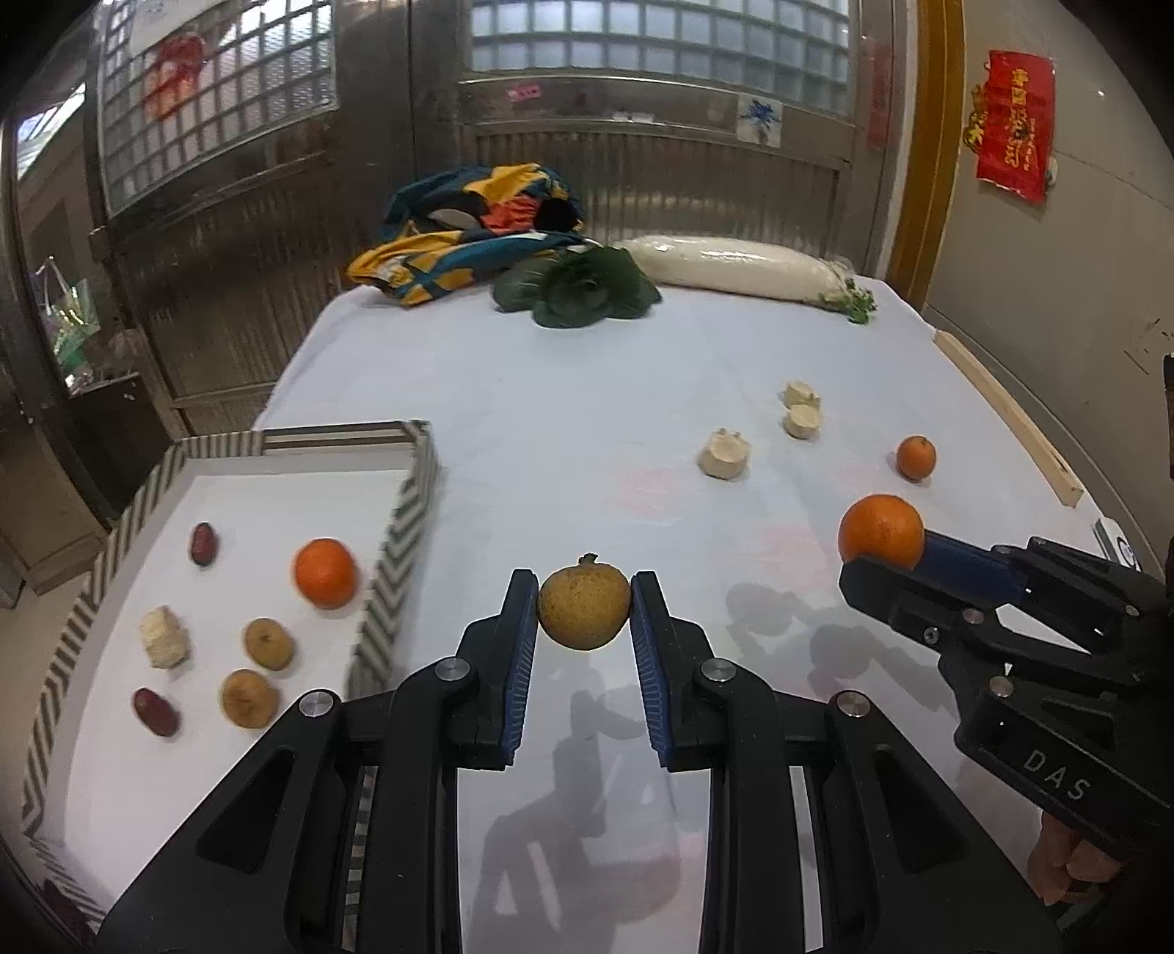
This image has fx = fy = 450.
How far does the striped tray at x=368, y=674 lie from the point of view of this shot? Tell me briefly.
It's 15 cm away.

what is distance between the small yellow-brown fruit at x=585, y=601 and the striped tray at x=368, y=674
Tell me briefly.
That's roughly 11 cm.

